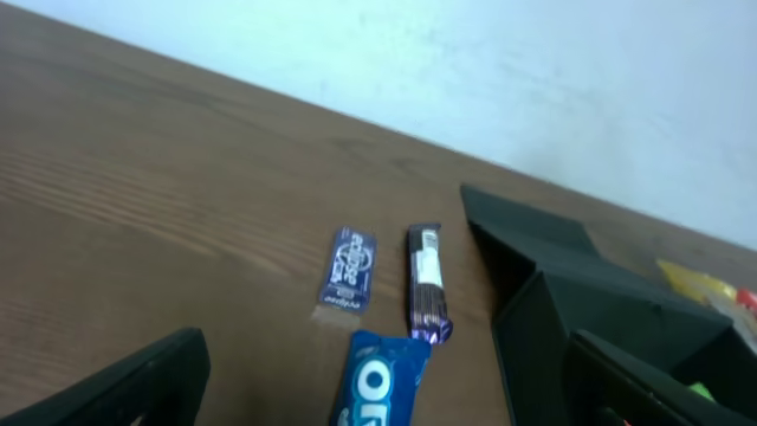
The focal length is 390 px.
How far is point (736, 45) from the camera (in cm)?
57.3
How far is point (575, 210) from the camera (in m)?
0.614
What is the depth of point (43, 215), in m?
0.288
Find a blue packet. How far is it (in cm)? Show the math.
Position in the image: (387, 360)
Edge pixels: (344, 374), (415, 393)
Size in the image = √((415 − 344)² + (393 − 374)²) = 73 px
Physical size ≈ 4.6 cm
Distance from the camera = focal length × physical size / size in the image = 390 × 4.6 / 73 = 24.6 cm
